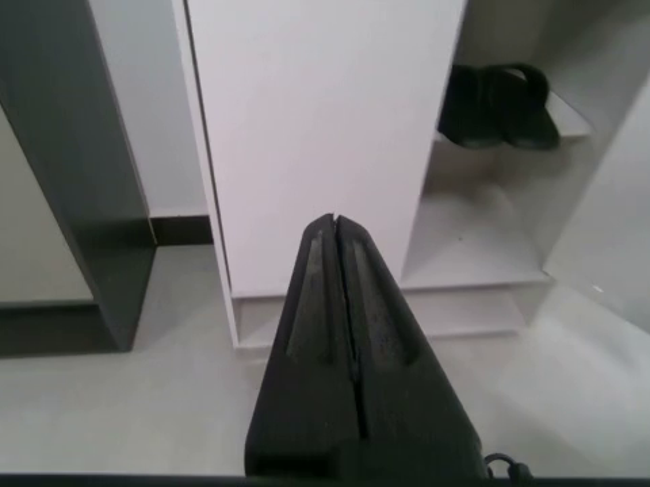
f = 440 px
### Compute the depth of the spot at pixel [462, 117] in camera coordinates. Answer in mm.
about 526 mm

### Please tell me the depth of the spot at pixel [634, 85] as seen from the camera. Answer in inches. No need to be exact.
about 19 in

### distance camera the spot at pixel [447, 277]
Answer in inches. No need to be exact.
about 25 in

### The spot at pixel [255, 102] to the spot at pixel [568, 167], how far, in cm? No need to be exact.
about 43 cm

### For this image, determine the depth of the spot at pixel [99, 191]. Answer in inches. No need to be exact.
about 23 in

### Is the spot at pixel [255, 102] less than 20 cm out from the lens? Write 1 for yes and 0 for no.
0

